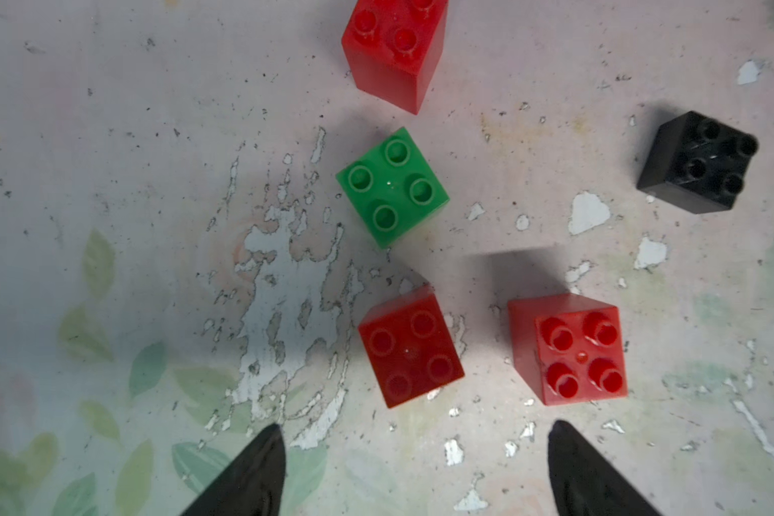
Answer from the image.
Q1. To nest the green square brick at pixel x=392, y=186 onto the black square, which horizontal direction must the green square brick at pixel x=392, y=186 move as the camera sees it: right or left?
A1. right

Q2. Viewed upside down, would the black square look higher in the photo than the red square lego brick at pixel x=405, y=333?
A2. no

Q3. Sweeping across the picture rightward, which of the black square or the green square brick at pixel x=392, y=186 gets touched first?
A3. the green square brick

